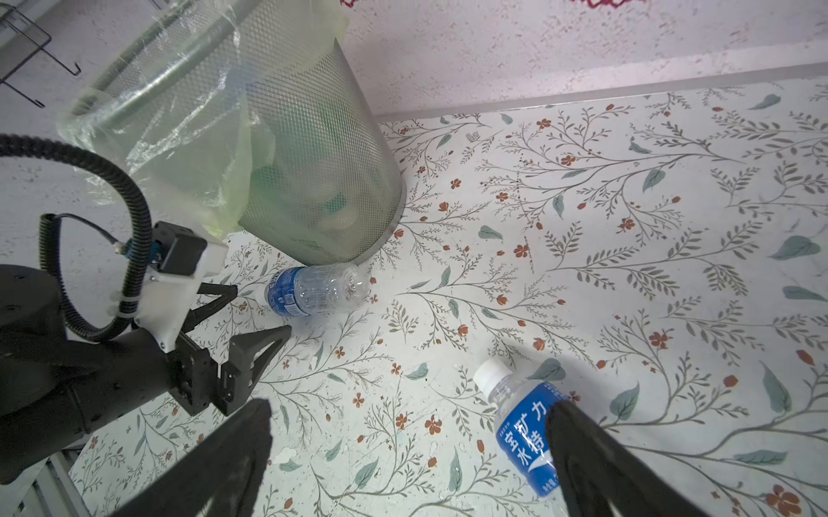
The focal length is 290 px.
depth check: moving the blue label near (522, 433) to the bottle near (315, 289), does it go closer to the camera or farther from it?
farther
which way should the gripper go, right or left, to line up with the blue label?
right
Imagine someone sliding the blue label over to the bottle. Right or left, in the image?
left
To head to the blue label, should the bottle move down or up in the image?
down
